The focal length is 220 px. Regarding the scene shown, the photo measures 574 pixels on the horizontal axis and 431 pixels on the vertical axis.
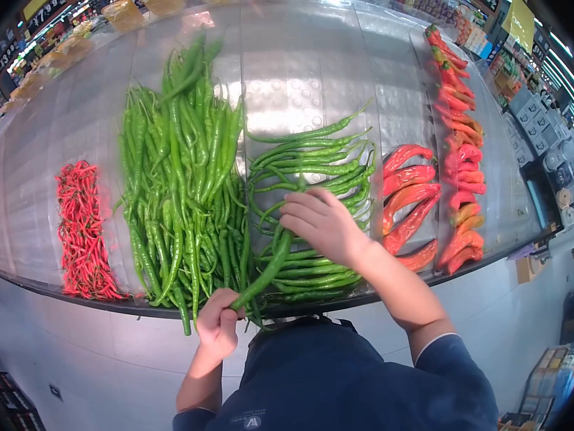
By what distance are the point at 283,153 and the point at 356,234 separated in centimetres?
23.7

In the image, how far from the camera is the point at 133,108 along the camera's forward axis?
39.6 cm

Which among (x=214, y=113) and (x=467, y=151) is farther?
(x=467, y=151)

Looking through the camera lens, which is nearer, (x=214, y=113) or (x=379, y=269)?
(x=379, y=269)

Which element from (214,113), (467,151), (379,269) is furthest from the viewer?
(467,151)

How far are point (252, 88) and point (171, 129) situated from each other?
0.680ft

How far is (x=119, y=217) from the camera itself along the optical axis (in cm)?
49.9

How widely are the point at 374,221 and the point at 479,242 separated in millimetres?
437

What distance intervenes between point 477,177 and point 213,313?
0.818m

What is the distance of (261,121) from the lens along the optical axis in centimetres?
46.1

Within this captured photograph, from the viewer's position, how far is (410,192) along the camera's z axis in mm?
498

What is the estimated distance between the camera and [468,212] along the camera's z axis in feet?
1.680

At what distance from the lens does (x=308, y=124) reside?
0.481 metres

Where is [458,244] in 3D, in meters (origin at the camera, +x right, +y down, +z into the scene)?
(0.519, 0.084, 0.510)

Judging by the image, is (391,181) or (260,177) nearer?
(260,177)

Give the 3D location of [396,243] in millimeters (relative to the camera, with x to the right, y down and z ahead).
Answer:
(262, 65, 476)

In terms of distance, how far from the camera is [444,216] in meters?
0.509

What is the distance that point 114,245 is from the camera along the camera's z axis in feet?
1.544

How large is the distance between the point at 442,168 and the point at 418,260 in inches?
10.48

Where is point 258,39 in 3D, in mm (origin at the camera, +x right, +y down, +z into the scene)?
(-69, -442, 417)

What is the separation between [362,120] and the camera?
47.9cm

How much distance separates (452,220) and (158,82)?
84.6 cm

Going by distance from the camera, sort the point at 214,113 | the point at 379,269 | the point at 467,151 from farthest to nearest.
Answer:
the point at 467,151, the point at 214,113, the point at 379,269
